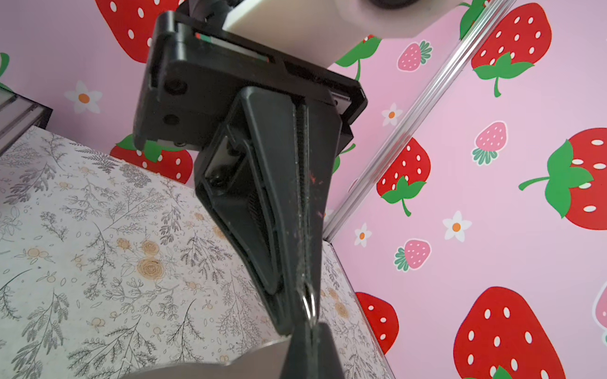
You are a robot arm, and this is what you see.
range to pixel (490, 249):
60.4 cm.
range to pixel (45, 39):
55.9 cm.
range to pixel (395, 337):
70.3 cm.
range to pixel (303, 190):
11.7 cm.
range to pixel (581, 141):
53.8 cm.
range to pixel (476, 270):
61.3 cm.
